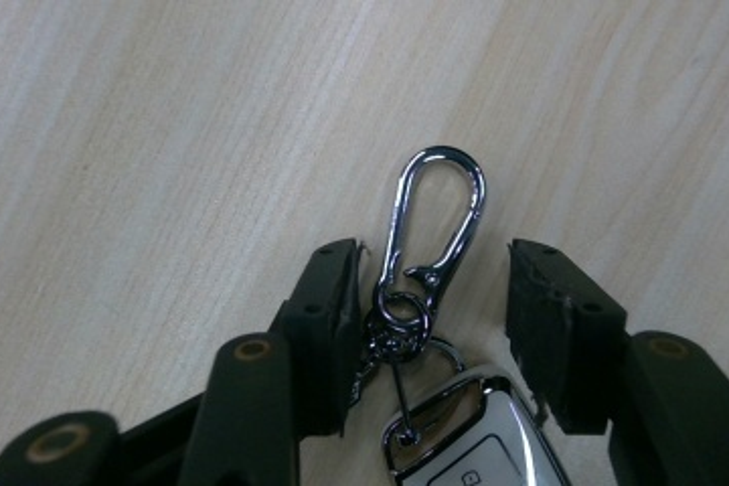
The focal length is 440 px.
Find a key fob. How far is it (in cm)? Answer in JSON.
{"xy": [482, 446], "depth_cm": 9.8}
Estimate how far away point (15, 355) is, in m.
0.106
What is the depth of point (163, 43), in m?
0.108
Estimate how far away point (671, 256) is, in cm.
11.4
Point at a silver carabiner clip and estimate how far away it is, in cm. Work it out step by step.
Location: (412, 329)
Edge pixels: (400, 359), (452, 149)
Size in the image = sqrt((452 - 400)^2 + (359 - 149)^2) = 216 px
Actual size: about 5.3 cm
Depth = focal length * actual size / size in the image = 440 * 5.3 / 216 = 10.8 cm
